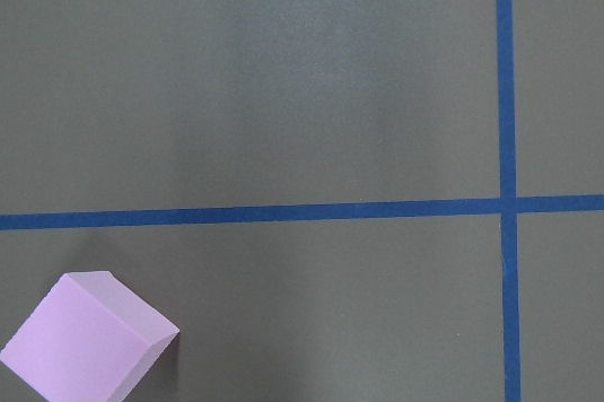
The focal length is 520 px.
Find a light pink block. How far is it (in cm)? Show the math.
Pixel: (92, 338)
Edge pixels: (44, 397), (130, 291)
Apparent size = √((130 - 44)² + (397 - 291)²) = 136 px
Actual size ≈ 8.1 cm
Distance from the camera = focal length · actual size / apparent size = 520 · 8.1 / 136 = 31.0 cm
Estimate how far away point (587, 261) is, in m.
0.336
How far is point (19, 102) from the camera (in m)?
0.348
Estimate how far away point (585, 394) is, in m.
0.338
